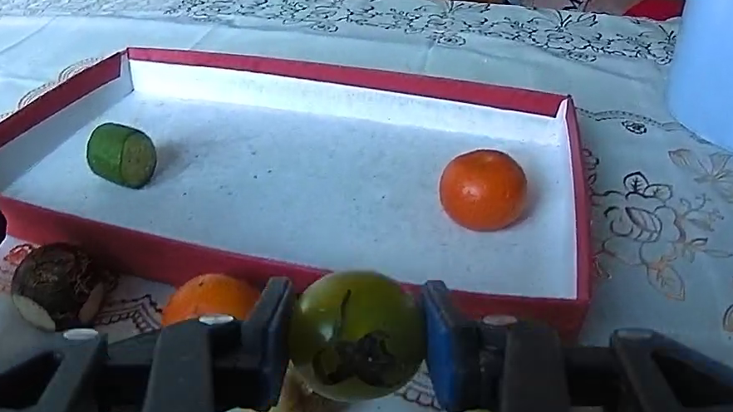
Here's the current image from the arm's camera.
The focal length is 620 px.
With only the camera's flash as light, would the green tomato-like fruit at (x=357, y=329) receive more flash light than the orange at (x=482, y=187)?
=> yes
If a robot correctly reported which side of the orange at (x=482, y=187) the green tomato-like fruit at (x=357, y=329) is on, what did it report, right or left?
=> left
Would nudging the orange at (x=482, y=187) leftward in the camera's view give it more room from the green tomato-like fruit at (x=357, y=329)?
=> no
